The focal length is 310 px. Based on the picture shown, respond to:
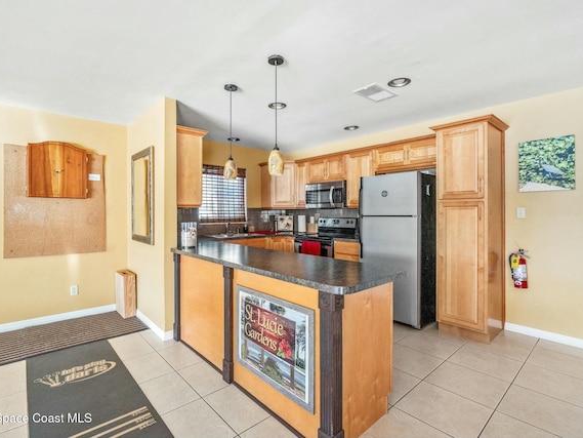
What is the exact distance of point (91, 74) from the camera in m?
2.56

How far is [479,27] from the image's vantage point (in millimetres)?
2006

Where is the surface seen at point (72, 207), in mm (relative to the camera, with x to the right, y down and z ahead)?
(-2683, -139, 3669)

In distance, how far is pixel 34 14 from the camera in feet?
5.91

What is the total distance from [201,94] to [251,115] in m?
0.77

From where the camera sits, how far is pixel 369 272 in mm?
1935

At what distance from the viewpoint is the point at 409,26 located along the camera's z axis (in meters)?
1.98

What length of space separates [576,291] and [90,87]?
504 centimetres

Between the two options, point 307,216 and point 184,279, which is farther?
point 307,216

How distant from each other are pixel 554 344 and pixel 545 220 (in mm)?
1231

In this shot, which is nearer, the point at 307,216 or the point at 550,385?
the point at 550,385

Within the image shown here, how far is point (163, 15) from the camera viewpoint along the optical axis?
183 centimetres

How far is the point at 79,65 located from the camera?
94.6 inches

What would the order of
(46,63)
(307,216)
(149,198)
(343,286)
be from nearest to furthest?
(343,286)
(46,63)
(149,198)
(307,216)

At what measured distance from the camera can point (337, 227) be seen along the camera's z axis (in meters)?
4.79

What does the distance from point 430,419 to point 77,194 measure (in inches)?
165

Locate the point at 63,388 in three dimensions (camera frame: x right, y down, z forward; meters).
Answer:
(-1.70, 1.26, 2.23)

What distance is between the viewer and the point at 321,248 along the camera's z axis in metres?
4.63

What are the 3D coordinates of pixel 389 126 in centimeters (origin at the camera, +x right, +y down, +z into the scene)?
(133, -125, 423)

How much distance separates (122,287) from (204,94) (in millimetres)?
2501

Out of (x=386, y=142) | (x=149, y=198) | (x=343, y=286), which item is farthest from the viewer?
(x=386, y=142)

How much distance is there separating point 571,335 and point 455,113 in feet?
8.50

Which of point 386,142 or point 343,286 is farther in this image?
point 386,142
